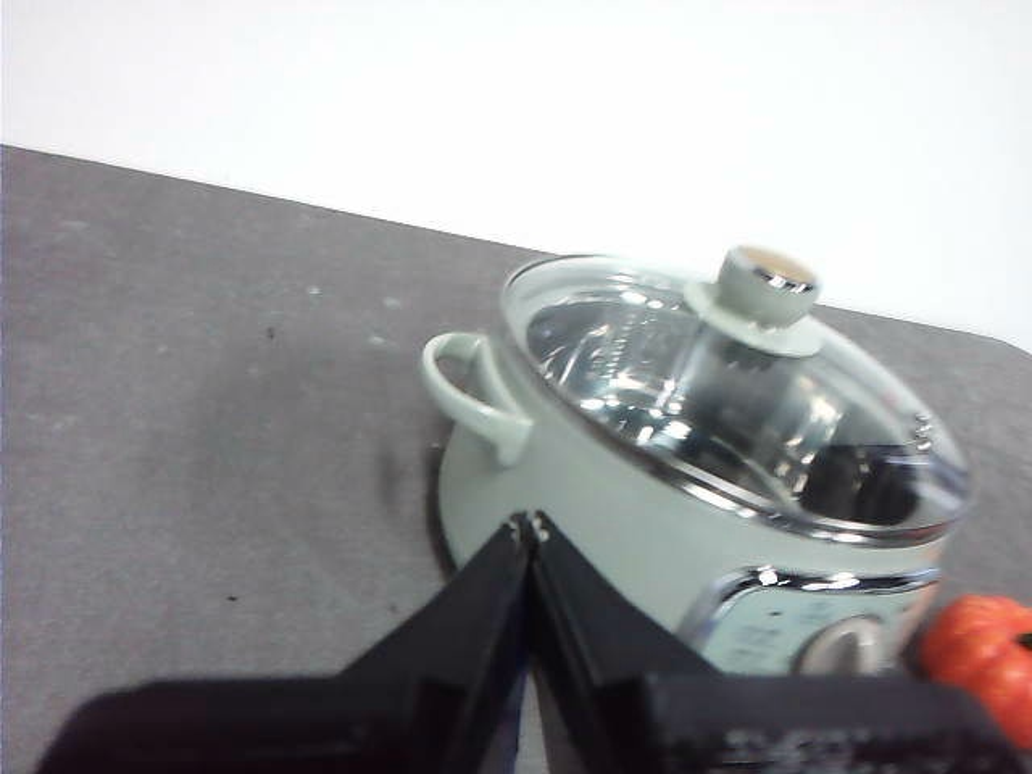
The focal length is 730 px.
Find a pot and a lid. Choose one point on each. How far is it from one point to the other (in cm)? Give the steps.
Pot: pixel (732, 460), depth: about 45.5 cm
Lid: pixel (861, 450), depth: about 39.9 cm
Difference in the image plane: about 5.5 cm
Depth difference = 45.5 - 39.9 = 5.6 cm
Distance = sqrt(difference in the image plane^2 + depth difference^2) = sqrt(5.5^2 + 5.6^2) = 7.8 cm
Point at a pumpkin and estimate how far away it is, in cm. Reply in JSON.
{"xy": [976, 649], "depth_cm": 39.2}
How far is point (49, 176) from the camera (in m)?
0.64
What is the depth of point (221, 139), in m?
0.70
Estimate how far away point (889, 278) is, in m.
1.03
